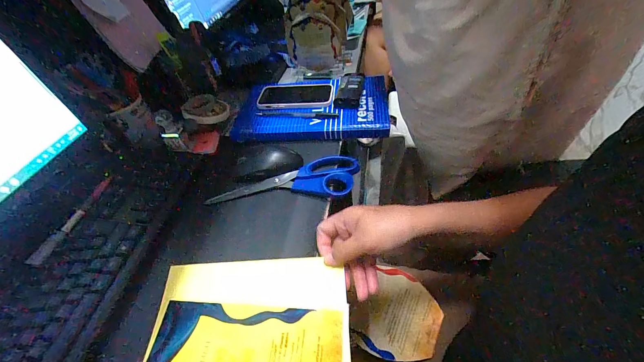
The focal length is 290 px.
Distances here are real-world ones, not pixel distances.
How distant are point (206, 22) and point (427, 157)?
0.68m

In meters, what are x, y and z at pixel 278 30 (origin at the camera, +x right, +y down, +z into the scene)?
(-0.173, -0.594, 1.125)

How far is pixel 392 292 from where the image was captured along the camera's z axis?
1.564ft

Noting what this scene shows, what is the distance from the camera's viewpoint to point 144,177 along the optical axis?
1.491ft

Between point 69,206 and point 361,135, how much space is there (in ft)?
1.47

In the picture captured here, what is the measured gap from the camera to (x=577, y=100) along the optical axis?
0.36m

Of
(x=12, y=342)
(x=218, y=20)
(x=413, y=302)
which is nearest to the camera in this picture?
(x=12, y=342)

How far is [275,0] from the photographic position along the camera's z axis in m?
1.01

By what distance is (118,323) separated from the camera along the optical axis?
0.32 metres

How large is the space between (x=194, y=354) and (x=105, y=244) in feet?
0.65

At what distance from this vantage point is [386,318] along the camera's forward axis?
1.519ft

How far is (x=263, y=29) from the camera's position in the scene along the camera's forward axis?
109.2 cm

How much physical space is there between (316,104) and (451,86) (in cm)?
24.8

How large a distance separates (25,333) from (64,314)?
3.3 centimetres

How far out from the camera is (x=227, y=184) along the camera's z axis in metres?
0.45

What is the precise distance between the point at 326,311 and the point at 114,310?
0.25 meters

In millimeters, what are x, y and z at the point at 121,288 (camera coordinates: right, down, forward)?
(-244, 131, 347)

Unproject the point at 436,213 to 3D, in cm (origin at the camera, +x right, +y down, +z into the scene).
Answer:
(12.7, 3.7, 31.9)

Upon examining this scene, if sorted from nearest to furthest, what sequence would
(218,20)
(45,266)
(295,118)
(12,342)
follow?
(12,342), (45,266), (295,118), (218,20)

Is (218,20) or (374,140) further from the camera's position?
(218,20)

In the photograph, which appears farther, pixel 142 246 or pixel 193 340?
pixel 142 246

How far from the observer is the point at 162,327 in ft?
1.04

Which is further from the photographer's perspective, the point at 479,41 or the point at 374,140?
the point at 374,140
